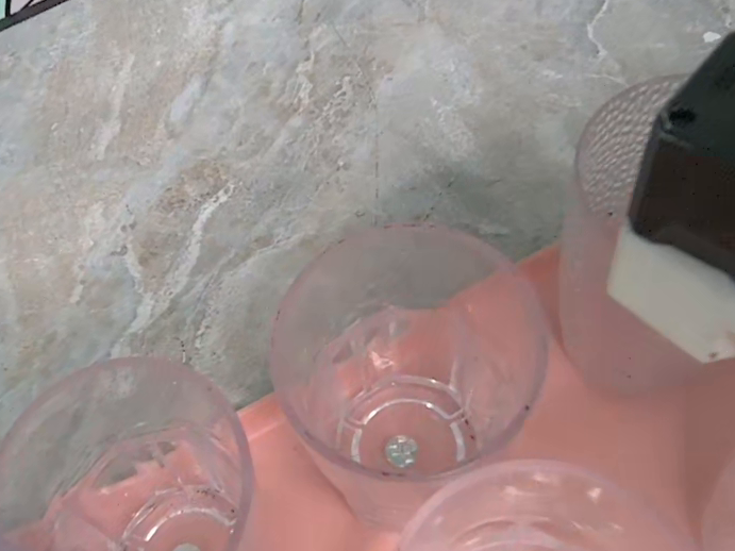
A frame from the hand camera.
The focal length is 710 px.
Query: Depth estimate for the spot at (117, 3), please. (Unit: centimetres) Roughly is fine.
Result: around 47 centimetres
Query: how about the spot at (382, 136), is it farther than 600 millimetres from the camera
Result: no
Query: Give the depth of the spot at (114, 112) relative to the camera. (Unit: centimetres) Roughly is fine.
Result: around 42 centimetres
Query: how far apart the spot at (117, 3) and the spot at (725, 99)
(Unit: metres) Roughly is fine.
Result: around 0.42 metres
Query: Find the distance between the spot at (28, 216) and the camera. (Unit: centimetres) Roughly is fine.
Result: around 38 centimetres
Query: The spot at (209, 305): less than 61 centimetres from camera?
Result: yes
